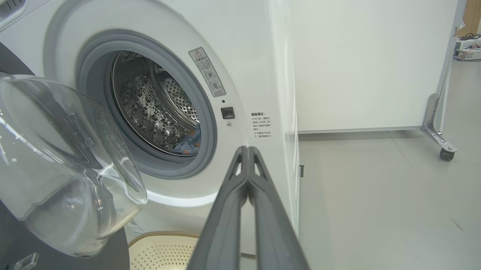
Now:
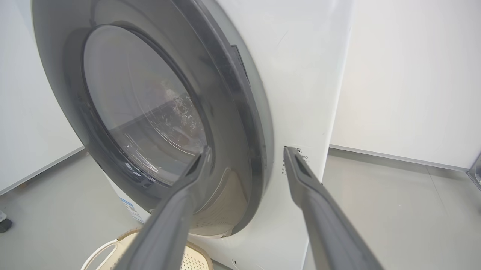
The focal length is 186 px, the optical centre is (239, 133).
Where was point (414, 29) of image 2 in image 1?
[346, 20]
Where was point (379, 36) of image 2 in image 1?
[320, 31]
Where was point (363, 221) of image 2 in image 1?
[345, 187]
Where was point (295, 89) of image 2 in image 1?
[249, 68]
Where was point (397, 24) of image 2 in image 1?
[331, 19]
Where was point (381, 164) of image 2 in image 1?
[351, 139]
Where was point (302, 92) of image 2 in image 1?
[254, 69]
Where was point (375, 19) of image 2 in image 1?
[314, 18]
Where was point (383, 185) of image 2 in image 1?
[356, 155]
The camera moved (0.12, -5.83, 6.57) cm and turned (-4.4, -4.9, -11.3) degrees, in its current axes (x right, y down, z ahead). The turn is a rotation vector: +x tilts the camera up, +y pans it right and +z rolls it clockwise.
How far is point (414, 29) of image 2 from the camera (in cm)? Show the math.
In image 1: (346, 20)
Lens distortion: too large to triangulate
Depth ~ 50.9 cm
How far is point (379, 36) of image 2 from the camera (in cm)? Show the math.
In image 1: (320, 31)
Lens distortion: too large to triangulate
Depth ~ 55.0 cm
